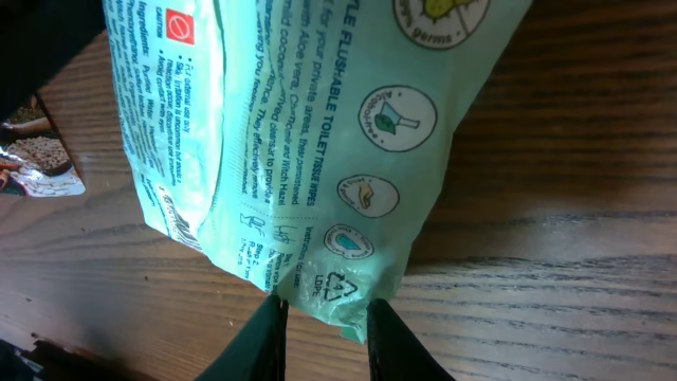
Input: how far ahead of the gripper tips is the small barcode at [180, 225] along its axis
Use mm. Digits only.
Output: 11
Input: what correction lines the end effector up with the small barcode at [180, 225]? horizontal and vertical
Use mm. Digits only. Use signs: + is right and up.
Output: -44, 22
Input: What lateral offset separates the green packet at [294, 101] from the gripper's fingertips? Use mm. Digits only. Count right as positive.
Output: -7
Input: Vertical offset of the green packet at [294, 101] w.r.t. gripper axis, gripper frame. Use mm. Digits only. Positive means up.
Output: 60
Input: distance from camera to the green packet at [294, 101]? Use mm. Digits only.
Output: 60
